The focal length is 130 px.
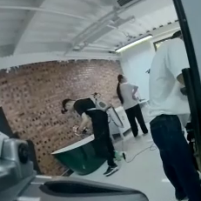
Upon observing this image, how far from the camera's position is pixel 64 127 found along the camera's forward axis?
3.45 metres

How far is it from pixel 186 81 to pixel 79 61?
4.21 metres

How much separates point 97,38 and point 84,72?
3.512 feet

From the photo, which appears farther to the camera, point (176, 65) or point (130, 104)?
point (130, 104)

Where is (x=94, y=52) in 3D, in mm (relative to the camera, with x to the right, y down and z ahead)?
(-248, -1501, 4528)

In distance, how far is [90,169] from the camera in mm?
2543

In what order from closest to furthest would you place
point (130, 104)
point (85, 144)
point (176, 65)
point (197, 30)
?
point (197, 30)
point (176, 65)
point (85, 144)
point (130, 104)

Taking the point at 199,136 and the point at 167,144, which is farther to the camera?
the point at 167,144

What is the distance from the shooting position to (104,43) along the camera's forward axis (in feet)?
13.77

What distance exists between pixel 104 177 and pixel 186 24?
2.42 metres

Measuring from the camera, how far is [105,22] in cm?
294.8

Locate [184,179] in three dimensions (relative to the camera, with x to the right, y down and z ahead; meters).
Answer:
(0.541, 0.543, 0.662)

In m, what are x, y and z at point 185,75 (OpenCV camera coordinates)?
(0.191, -0.070, 0.274)

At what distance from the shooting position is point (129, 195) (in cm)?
9.5

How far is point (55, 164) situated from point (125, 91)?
2.37 meters

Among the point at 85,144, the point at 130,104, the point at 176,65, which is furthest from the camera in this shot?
the point at 130,104

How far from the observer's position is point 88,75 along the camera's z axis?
4341 mm

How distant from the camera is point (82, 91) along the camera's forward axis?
4085 mm

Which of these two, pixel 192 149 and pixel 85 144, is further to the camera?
pixel 85 144

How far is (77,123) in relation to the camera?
146.01 inches

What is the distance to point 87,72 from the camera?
4358 millimetres

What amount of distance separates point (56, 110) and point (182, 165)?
3214 millimetres

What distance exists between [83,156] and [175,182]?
194.6cm
